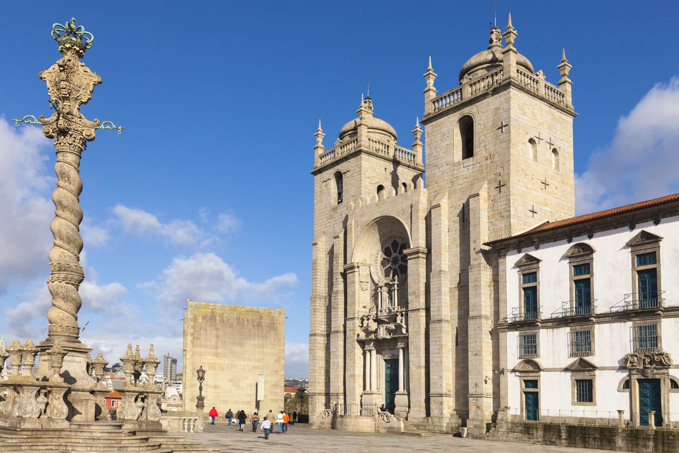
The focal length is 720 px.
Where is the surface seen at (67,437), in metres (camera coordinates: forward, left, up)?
(18.03, 6.81, -5.29)

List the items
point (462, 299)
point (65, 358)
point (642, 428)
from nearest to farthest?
point (65, 358) → point (642, 428) → point (462, 299)

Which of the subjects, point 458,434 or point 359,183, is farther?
point 359,183

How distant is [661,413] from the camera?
26.2 metres

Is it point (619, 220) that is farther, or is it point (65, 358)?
point (619, 220)

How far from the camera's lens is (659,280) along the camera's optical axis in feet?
88.5

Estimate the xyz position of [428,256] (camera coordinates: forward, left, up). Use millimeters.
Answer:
(38094, -4717, -1592)

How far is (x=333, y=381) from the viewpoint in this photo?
42.5 metres

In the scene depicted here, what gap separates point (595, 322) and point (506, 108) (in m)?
11.9

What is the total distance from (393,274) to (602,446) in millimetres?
17314

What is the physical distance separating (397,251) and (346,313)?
16.6 ft

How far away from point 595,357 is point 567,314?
7.15 feet

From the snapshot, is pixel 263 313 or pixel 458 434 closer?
pixel 458 434

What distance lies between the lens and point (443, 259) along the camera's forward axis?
3644 cm

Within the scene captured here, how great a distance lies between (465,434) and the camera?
3288cm

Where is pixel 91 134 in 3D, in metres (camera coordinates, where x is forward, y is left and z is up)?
(22.58, 7.79, 2.90)

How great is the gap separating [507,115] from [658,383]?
14.8 m

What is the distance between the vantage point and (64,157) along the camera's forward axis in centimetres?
2195

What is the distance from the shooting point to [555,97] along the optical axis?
3809 centimetres

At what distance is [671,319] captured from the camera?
2642cm

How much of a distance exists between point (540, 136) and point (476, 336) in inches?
429

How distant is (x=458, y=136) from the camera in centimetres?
3859

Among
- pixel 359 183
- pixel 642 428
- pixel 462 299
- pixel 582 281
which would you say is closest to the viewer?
pixel 642 428
